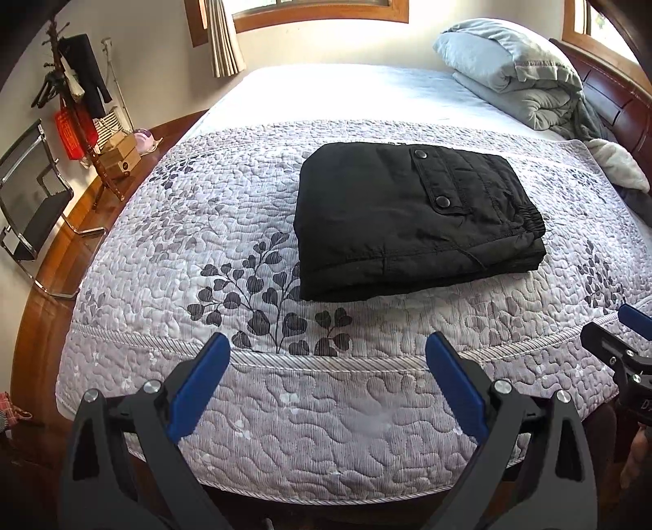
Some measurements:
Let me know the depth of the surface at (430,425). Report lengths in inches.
7.7 inches.
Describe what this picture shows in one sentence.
A folded black padded garment lies on a bed with a leaf-patterned quilted cover, with blue-padded gripper jaws in the foreground and a chair and coat stand to the left.
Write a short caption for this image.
Folded black garment on a quilted bed
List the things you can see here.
A bed, a patterned quilted cover, a folded black garment, folded bedding, a chair, a coat stand, a red bag, cardboard boxes, a curtain, windows and gripper jaws.
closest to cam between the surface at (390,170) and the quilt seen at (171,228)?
The surface at (390,170).
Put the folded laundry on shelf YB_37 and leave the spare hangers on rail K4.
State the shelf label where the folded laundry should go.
The folded laundry should go on shelf YB_37.
